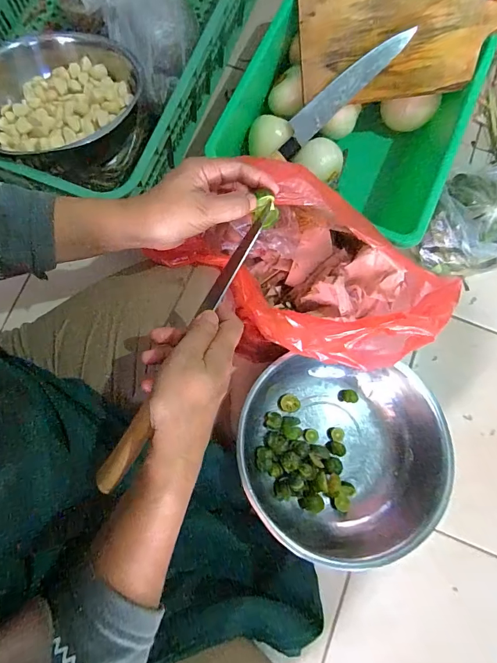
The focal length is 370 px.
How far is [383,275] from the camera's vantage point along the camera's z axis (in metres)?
0.456

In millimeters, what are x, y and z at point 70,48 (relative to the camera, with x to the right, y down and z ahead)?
(-283, -450, 520)

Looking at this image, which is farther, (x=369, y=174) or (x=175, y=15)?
(x=369, y=174)

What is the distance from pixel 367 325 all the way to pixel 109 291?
0.287 meters

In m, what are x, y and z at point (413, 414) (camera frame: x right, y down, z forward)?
(0.214, 0.108, 0.527)

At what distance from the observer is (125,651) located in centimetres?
23.8

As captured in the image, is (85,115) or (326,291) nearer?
(326,291)

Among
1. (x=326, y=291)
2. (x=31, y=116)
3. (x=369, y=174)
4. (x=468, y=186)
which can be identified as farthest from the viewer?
(x=369, y=174)

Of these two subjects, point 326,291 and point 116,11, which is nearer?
point 326,291

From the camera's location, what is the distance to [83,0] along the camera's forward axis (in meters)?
0.517

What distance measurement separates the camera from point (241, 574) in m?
0.457

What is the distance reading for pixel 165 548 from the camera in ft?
0.851

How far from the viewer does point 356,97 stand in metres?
0.525

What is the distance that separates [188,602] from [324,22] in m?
0.749

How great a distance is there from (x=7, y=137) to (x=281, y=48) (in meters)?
0.435

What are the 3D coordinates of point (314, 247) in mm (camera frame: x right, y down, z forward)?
(80, -109, 471)

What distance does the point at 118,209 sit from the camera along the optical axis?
30.6 centimetres

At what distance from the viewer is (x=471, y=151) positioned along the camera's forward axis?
25.07 inches

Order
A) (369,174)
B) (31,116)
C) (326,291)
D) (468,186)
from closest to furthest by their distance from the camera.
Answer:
(326,291) < (31,116) < (468,186) < (369,174)

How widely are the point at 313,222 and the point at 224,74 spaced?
0.377 meters

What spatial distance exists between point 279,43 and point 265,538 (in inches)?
27.73

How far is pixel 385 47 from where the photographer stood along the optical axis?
495 millimetres

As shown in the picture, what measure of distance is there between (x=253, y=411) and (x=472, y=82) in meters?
0.548
